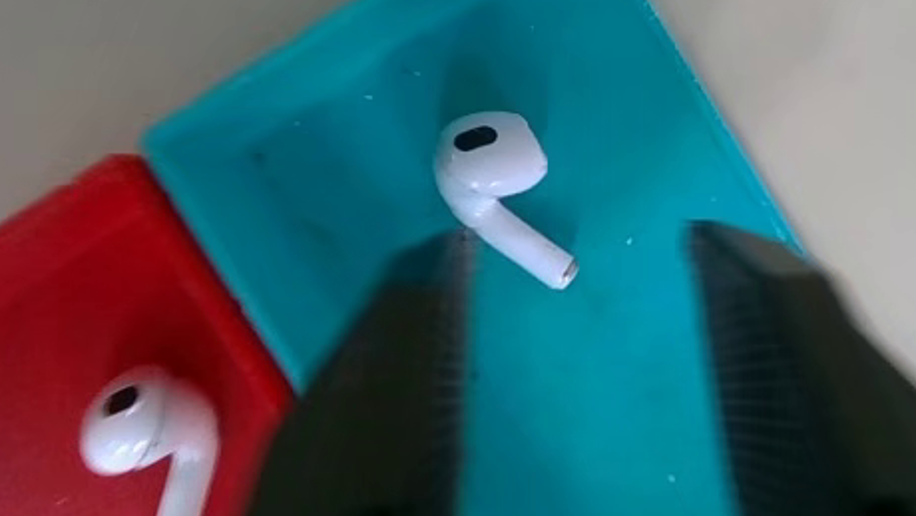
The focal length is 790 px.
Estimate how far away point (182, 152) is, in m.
0.125
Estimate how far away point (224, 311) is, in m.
0.138
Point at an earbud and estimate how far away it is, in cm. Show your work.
Pixel: (492, 160)
Edges: (475, 114), (518, 263)
Size in pixels = √((518 - 475)² + (263 - 114)²) = 155 px
Real size ≈ 2.6 cm
Depth = focal length · real size / size in pixels = 790 · 2.6 / 155 = 13.3 cm
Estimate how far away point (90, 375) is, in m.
0.136
